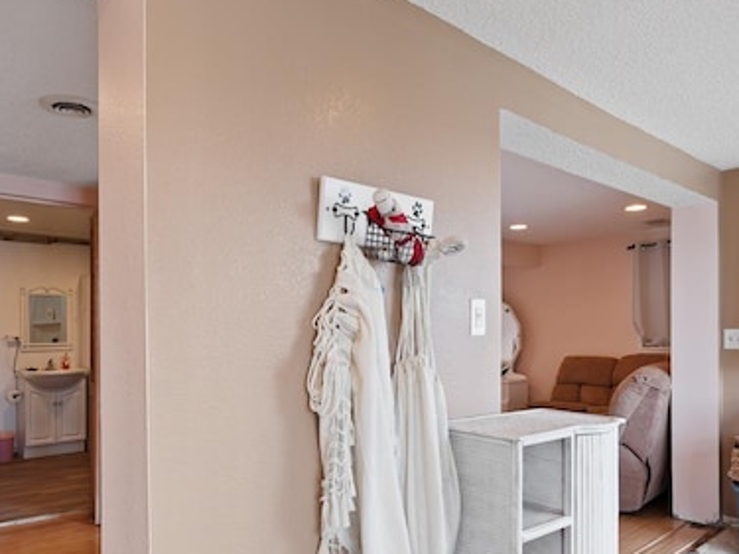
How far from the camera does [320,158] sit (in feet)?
4.97

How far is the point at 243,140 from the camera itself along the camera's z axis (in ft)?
4.46

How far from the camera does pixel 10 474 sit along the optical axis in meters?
4.61

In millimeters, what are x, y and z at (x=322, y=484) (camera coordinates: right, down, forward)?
(-117, 514, 1409)

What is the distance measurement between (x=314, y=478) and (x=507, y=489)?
1.72ft

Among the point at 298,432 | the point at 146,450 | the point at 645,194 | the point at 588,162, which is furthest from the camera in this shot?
the point at 645,194

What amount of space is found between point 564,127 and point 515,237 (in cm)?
382

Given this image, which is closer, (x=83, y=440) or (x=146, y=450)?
(x=146, y=450)

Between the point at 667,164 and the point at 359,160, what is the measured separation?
214cm

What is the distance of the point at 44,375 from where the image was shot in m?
5.28

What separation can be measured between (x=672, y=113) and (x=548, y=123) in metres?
0.78

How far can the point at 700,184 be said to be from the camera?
3422 millimetres

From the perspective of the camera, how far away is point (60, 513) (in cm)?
373

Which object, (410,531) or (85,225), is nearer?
(410,531)

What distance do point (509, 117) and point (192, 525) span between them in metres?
1.67

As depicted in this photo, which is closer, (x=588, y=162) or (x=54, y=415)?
(x=588, y=162)

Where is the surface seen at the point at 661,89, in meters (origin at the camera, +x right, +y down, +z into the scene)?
(1.14, -0.72, 2.40)

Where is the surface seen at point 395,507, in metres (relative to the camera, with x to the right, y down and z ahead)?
(0.06, 0.57, 1.40)

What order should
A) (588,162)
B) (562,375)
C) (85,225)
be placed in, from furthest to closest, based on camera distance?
(562,375) > (85,225) > (588,162)

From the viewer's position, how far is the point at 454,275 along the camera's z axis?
6.12 ft

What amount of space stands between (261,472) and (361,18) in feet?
3.95

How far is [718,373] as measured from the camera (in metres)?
3.55

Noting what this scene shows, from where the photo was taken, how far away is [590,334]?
6.17 m
